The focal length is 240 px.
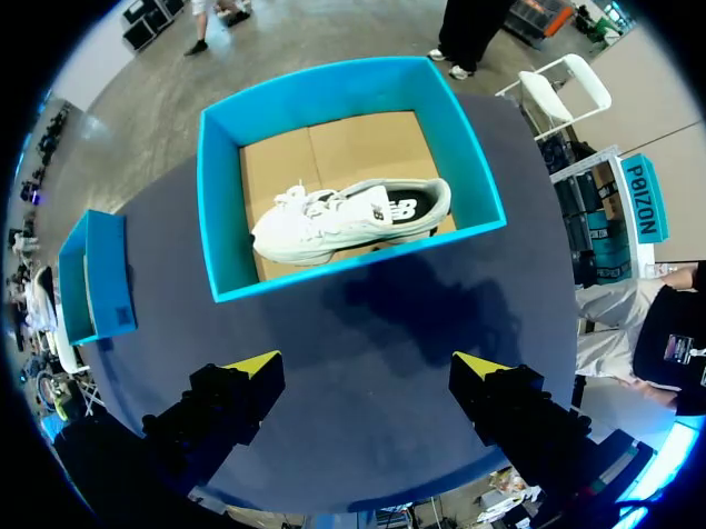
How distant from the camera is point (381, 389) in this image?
37.6 centimetres

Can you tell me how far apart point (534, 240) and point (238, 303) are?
1.965 ft

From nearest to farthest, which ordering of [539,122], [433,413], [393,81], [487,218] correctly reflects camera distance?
[487,218], [393,81], [433,413], [539,122]

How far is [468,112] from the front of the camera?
39.3cm

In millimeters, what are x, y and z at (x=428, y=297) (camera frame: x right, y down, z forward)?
(128, 56, 381)

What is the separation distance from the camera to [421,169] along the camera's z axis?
38.4 cm

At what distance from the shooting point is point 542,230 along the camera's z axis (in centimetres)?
38.2

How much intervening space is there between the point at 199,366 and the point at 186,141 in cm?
166.9

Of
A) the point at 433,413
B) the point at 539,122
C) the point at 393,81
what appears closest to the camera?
the point at 393,81

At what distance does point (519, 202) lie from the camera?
1.264 ft

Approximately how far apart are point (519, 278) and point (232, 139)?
0.617 metres

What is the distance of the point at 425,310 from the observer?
0.380 meters

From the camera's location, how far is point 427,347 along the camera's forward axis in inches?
14.87

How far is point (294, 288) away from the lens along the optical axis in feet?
1.258

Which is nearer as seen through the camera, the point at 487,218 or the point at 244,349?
the point at 487,218

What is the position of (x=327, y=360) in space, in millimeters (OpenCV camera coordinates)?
(-46, 165, 379)

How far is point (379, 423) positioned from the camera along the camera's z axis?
14.69 inches

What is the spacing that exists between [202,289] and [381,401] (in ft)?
1.313

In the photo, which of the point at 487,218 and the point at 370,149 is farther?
the point at 370,149

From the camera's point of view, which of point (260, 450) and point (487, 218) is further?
point (260, 450)

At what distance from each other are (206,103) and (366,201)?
6.306 ft

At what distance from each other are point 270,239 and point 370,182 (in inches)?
6.17

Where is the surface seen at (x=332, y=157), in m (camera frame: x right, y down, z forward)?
(-0.038, -0.191, 0.386)
